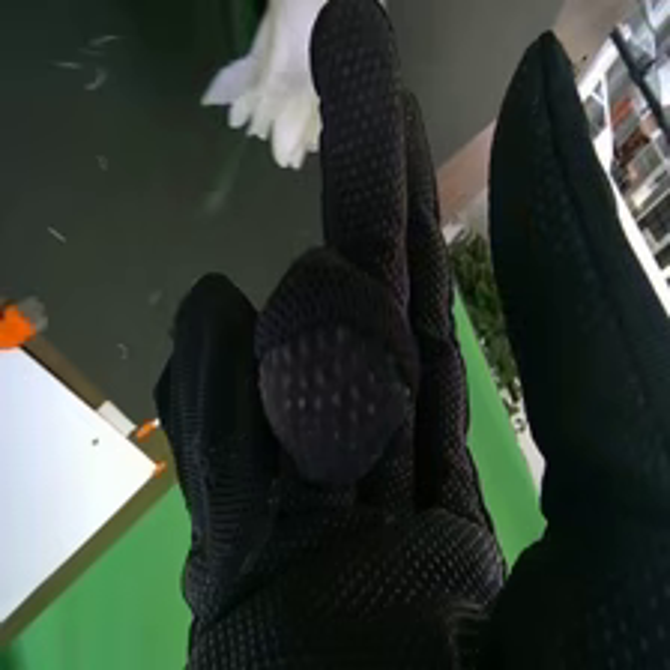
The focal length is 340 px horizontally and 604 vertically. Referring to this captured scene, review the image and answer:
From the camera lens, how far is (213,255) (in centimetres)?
18.5

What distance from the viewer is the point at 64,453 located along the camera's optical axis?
7.73 inches

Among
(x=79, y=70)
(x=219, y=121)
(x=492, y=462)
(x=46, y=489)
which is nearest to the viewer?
(x=79, y=70)

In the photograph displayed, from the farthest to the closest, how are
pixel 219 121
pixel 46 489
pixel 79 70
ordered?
pixel 46 489 → pixel 219 121 → pixel 79 70

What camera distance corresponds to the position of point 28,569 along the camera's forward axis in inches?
9.80

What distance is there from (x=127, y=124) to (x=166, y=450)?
0.21 meters

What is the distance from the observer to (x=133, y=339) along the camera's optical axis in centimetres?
18.0

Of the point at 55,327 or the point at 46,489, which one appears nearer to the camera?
the point at 55,327

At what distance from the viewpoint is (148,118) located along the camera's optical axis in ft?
0.39

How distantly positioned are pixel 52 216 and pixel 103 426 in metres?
0.12

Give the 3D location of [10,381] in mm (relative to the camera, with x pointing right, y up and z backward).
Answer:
(-141, -12, -144)

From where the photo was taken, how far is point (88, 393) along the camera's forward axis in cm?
18.0

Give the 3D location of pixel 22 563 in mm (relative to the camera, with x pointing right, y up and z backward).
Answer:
(-223, -92, -238)

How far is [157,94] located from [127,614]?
1215 millimetres

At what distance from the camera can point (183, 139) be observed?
0.13m

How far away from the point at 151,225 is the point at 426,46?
0.536ft

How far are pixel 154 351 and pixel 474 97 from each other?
0.27 meters

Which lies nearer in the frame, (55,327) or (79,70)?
(79,70)

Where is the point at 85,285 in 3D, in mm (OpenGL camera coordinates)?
(-108, 11, -142)

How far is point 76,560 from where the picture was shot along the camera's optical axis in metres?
0.30

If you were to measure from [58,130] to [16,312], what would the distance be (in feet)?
0.17

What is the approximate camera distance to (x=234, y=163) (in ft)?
0.52

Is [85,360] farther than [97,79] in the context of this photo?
Yes
